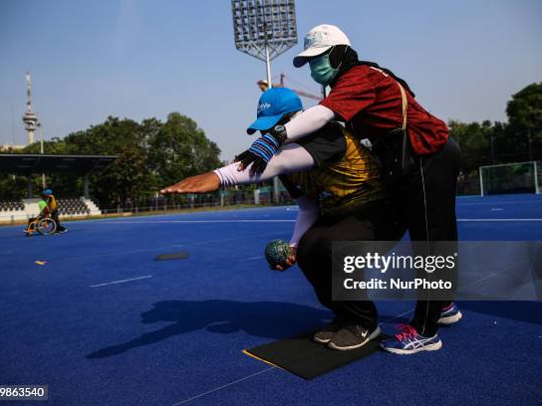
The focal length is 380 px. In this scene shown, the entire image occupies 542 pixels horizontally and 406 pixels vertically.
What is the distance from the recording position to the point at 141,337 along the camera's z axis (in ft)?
11.0

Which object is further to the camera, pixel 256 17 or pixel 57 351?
pixel 256 17

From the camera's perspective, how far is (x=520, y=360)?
92.6 inches

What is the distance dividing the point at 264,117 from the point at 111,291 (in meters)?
4.04

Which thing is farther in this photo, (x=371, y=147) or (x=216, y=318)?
(x=216, y=318)

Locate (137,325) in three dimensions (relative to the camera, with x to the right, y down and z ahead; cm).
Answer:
(-126, 117, 367)

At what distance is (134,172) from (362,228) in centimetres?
4611

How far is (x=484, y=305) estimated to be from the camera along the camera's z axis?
11.6 ft

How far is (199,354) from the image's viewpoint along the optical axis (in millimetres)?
2813

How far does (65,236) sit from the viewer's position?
15.8 metres

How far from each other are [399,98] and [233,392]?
2.03 meters

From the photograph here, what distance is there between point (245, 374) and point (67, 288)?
442cm

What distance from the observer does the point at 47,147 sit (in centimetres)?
5987

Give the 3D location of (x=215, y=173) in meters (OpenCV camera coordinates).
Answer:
(-0.31, -0.16, 2.15)

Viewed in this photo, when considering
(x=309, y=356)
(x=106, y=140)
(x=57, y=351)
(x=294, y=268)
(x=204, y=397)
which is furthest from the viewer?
(x=106, y=140)

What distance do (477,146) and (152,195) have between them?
40.2 m

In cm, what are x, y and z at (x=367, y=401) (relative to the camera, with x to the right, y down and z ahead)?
(50, 104, 200)

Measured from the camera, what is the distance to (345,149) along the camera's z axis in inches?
95.2

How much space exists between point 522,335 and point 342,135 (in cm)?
198

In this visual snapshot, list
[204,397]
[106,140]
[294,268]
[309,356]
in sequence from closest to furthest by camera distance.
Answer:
[204,397] → [309,356] → [294,268] → [106,140]

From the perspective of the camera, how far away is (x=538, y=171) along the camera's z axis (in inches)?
1360

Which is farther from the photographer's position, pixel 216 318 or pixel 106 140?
pixel 106 140

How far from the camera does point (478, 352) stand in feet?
8.30
